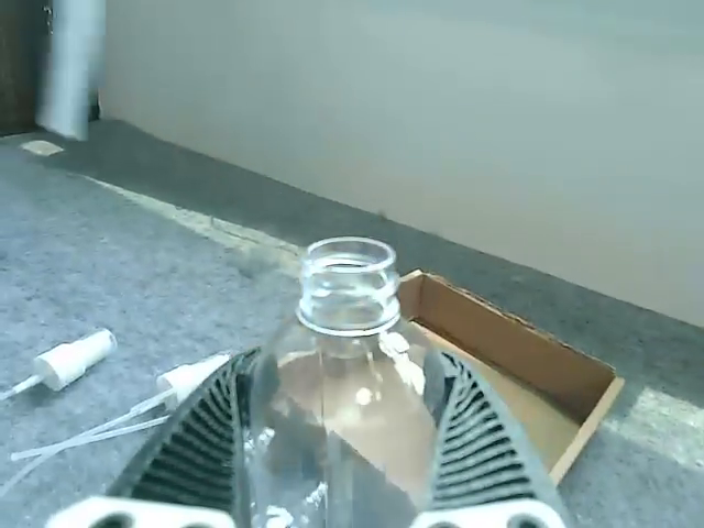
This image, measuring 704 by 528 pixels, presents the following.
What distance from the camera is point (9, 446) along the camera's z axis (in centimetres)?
25.4

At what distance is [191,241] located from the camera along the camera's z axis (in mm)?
448

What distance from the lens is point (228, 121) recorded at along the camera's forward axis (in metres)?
0.597

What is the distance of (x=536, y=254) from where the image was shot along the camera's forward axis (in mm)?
468

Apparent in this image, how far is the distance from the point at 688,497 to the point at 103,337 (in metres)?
0.353

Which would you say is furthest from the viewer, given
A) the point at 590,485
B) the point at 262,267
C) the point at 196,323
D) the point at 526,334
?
the point at 262,267

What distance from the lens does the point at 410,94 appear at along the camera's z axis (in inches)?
18.55

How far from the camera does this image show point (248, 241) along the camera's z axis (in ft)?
1.507

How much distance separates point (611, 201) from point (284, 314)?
11.27 inches

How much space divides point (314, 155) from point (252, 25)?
14.9 cm

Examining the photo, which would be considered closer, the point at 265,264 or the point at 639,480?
the point at 639,480

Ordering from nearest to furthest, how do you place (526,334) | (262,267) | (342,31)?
(526,334) < (262,267) < (342,31)

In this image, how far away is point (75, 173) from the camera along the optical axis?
1.779 ft

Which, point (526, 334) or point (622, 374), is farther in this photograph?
point (622, 374)

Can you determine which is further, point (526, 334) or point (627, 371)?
point (627, 371)

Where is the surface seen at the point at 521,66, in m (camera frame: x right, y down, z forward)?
(0.131, -0.165, 0.415)

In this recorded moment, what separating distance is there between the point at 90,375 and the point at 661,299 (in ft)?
1.445

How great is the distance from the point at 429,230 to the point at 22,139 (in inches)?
20.15

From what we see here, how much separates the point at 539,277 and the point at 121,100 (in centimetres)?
58.9

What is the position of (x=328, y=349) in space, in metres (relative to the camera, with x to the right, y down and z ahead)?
(-0.007, 0.017, 0.101)

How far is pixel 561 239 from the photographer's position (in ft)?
1.479

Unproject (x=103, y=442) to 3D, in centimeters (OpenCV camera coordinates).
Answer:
(-13.7, 9.4, 26.2)

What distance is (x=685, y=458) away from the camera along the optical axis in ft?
0.974
